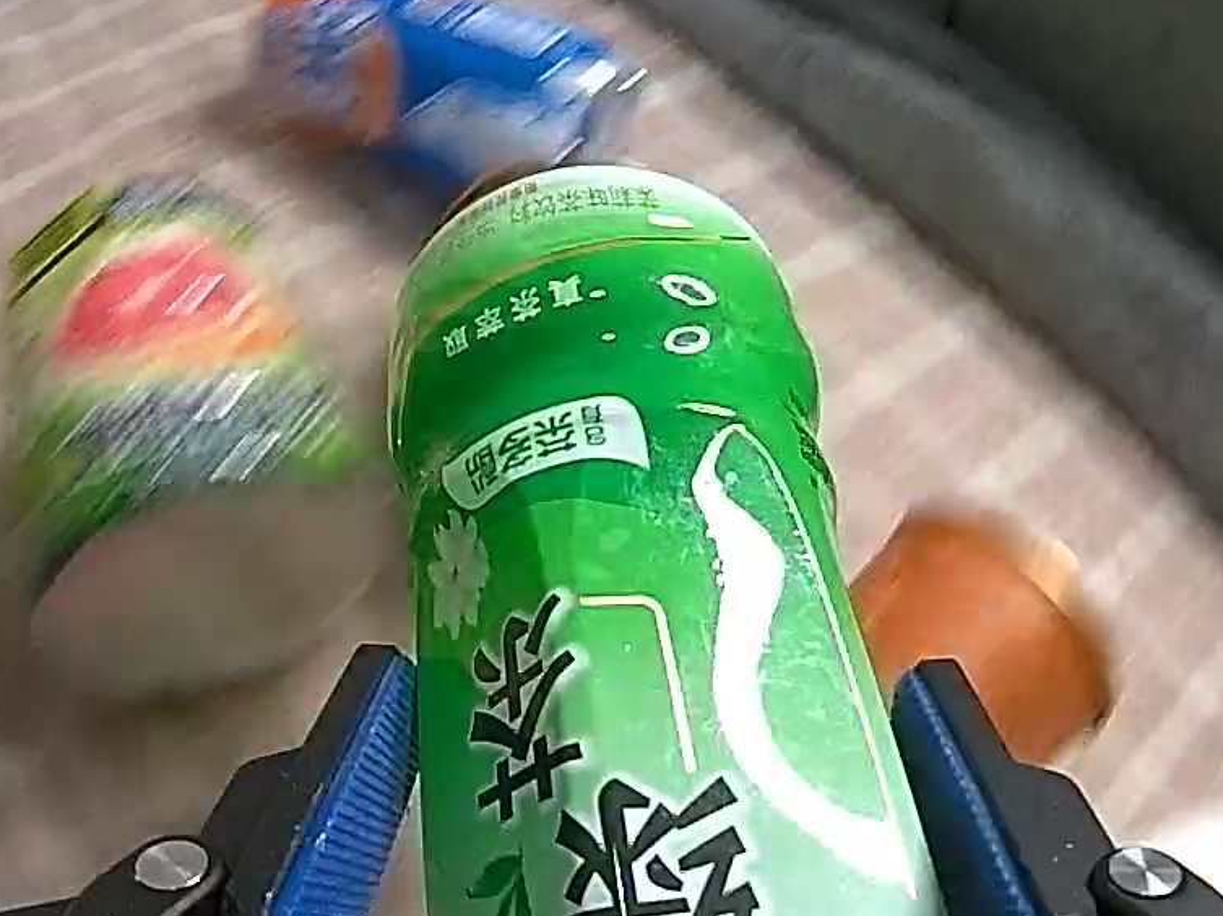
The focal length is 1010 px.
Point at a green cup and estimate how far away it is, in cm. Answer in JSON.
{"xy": [673, 840], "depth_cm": 8.6}
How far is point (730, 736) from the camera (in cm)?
9.2
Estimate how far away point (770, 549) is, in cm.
10.5
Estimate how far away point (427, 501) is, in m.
0.12
